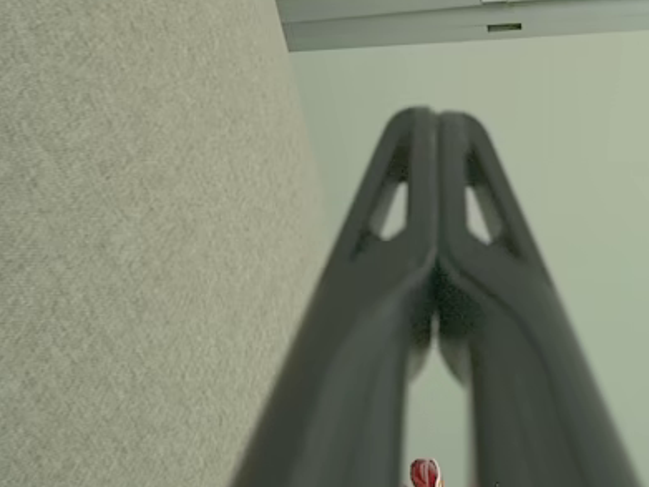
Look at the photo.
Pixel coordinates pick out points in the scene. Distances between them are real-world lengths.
[INFO] the spot at (203, 348) / the spot at (367, 65) distance: 576mm
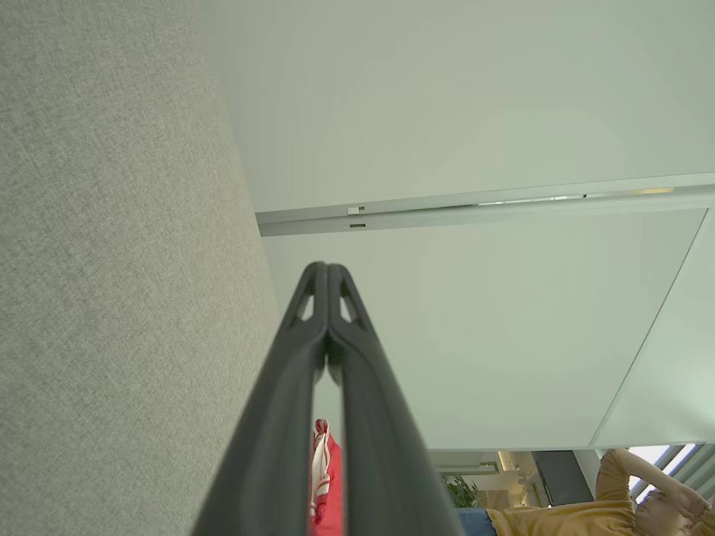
[INFO] the spot at (112, 59) / the spot at (195, 144) distance: 83mm
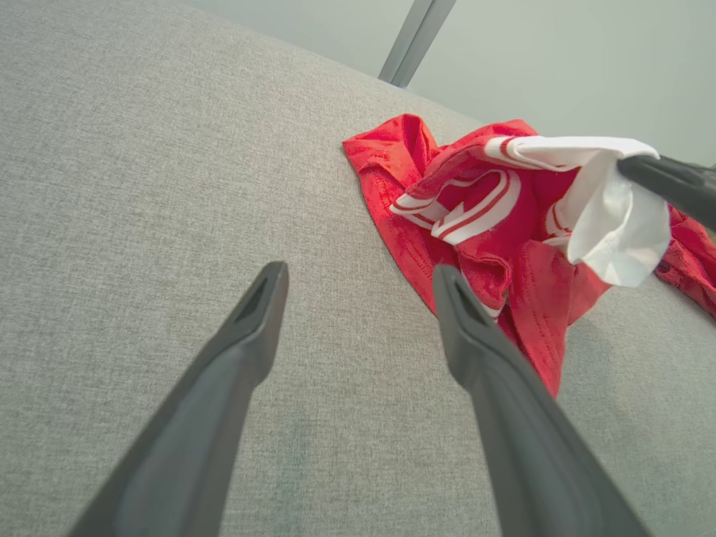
[INFO] the spot at (410, 223) / the spot at (413, 336) distance: 77mm
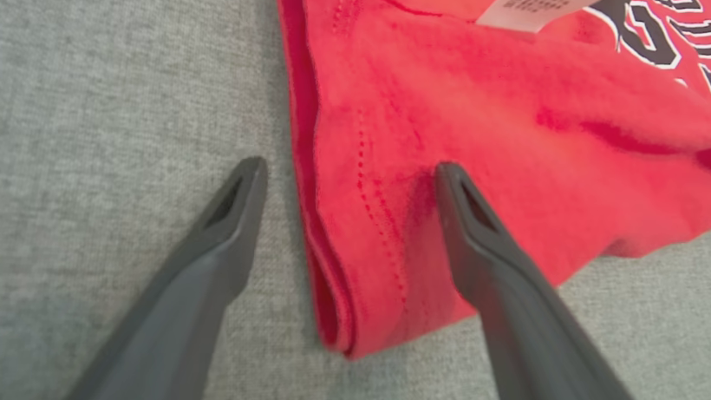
[INFO] the spot at (87, 207) / the spot at (449, 12) distance: 117mm
